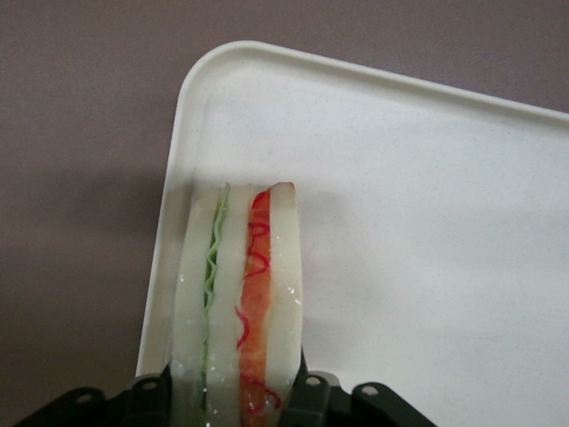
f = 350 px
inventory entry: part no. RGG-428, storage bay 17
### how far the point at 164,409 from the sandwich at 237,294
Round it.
4 cm

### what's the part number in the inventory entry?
the part number is RGG-428.

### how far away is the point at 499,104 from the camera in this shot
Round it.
17 cm

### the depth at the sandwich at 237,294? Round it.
12 cm

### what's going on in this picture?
a black gripper is around a sandwich with green and red fillings, over the corner of a white tray on a brownish grey surface.

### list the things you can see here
a wrapped sandwich, a white tray, black gripper fingers and a brownish grey surface.

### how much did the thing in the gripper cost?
can't tell from a photo

